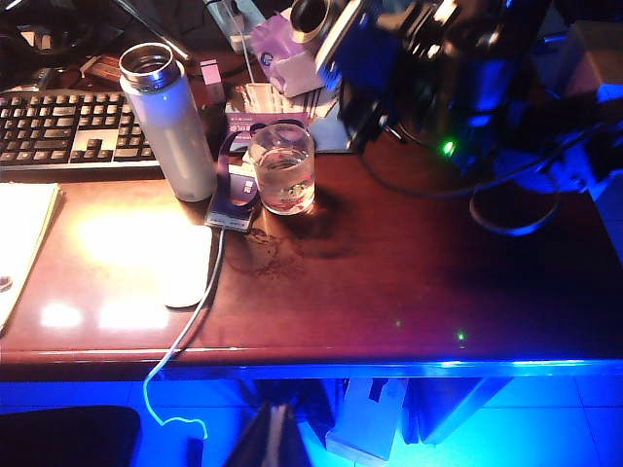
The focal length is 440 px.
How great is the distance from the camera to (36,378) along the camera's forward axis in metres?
0.50

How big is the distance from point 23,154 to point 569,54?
0.88 m

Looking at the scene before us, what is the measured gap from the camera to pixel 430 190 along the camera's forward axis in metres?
0.60

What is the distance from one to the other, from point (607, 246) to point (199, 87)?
0.63m

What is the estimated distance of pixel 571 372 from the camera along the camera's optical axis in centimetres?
48.9

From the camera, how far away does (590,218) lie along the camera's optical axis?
568 millimetres

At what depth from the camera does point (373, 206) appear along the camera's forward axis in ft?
1.92

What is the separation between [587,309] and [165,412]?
114.6 cm

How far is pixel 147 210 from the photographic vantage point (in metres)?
0.59

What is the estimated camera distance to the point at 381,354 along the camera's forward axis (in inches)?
18.72

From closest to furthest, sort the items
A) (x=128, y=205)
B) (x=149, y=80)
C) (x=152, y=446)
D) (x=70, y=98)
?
(x=149, y=80) < (x=128, y=205) < (x=70, y=98) < (x=152, y=446)

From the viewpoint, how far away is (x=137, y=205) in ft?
1.96

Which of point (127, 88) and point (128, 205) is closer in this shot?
point (127, 88)

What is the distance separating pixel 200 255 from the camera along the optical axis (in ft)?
1.78

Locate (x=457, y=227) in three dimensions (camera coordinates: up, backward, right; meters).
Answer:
(0.010, -0.564, 0.175)

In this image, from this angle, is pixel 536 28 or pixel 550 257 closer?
pixel 536 28

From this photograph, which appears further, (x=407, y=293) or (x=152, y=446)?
(x=152, y=446)

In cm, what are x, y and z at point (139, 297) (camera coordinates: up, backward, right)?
(-7.4, -52.1, -21.2)

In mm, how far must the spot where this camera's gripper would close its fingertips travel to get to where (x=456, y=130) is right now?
341

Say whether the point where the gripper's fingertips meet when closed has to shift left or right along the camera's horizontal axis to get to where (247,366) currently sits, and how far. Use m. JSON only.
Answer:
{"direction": "left", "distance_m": 0.069}

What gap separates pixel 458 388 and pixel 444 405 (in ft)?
0.42

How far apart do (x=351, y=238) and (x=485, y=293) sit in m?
0.17

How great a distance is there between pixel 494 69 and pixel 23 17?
0.86 meters

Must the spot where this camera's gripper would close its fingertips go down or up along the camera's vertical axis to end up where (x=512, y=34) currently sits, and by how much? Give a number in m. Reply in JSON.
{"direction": "up", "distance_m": 0.186}

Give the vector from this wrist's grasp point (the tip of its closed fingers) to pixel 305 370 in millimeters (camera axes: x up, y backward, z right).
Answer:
(-113, -398, -7)

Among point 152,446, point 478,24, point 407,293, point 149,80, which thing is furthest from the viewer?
point 152,446

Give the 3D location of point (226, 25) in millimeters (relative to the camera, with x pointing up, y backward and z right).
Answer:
(366, -777, -164)
